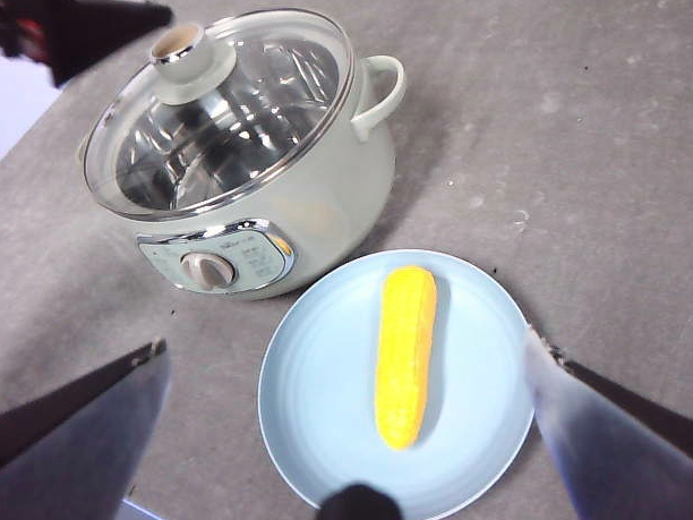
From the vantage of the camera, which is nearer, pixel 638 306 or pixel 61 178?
pixel 638 306

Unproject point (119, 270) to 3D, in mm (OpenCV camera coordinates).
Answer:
(-242, 11, 549)

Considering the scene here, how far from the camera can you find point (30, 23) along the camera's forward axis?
310 mm

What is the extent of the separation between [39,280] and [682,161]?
0.646 m

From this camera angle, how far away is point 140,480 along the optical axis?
40.0 centimetres

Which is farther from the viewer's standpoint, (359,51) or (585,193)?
(359,51)

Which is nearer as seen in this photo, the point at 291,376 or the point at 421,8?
the point at 291,376

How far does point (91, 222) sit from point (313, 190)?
0.371 metres

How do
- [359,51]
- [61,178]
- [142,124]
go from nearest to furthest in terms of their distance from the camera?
1. [142,124]
2. [359,51]
3. [61,178]

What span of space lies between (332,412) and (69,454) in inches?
11.68

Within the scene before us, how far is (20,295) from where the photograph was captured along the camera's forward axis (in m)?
0.578

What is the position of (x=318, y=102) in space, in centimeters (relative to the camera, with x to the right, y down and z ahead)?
(-2.6, -14.9, 48.1)

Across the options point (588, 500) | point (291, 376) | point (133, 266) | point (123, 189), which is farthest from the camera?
point (133, 266)

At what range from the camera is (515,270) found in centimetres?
39.6

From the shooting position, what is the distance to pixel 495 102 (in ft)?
1.659

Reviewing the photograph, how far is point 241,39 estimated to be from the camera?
470 millimetres

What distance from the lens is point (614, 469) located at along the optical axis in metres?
0.097

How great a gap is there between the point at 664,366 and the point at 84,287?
20.98 inches

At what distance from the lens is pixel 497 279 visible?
15.64 inches

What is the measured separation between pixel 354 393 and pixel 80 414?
29.8 centimetres

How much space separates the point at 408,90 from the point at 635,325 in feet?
1.122

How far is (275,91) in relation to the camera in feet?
1.618

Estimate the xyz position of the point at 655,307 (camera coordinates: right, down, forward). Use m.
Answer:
(0.209, 0.032, 0.346)
